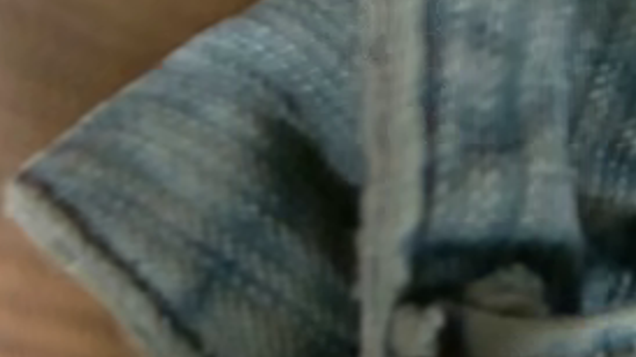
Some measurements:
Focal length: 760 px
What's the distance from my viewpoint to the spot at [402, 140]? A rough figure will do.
approx. 8 centimeters
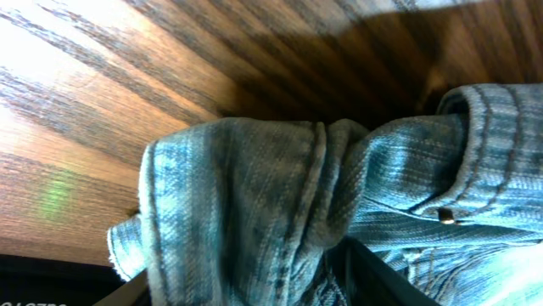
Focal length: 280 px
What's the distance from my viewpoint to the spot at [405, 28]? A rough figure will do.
approx. 7 centimeters
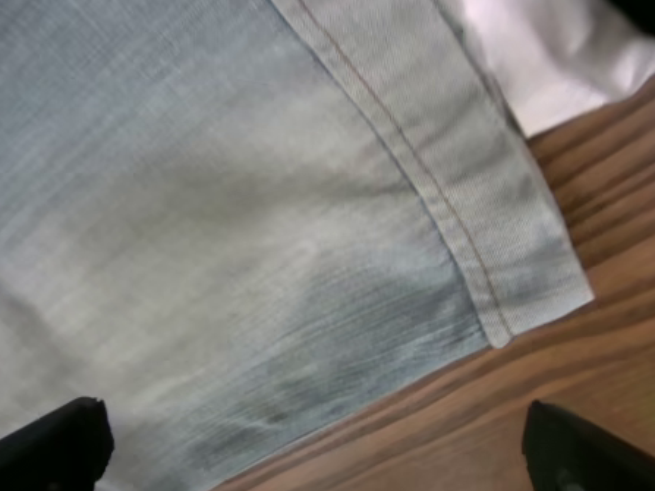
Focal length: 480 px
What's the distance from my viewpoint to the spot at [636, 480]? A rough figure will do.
approx. 6 centimeters
